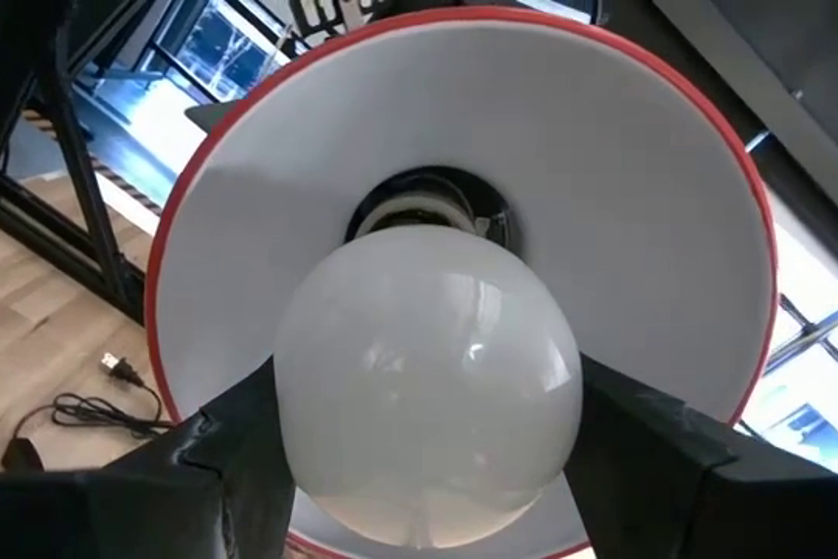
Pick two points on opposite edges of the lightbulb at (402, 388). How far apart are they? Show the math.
Actual size ≈ 4.9 cm
Opposite edges: (280, 404), (579, 367)
Apparent size = √((579 − 280)² + (404 − 367)²) = 301 px
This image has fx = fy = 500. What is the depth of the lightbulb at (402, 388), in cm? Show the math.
Depth = focal length × actual size / apparent size = 500 × 4.9 / 301 = 8.1 cm
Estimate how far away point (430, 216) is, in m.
0.142
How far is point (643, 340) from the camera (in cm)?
14.5
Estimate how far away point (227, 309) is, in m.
0.148
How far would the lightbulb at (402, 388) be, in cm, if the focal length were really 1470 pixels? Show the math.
Depth = focal length × actual size / apparent size = 1470 × 4.9 / 301 = 23.9 cm
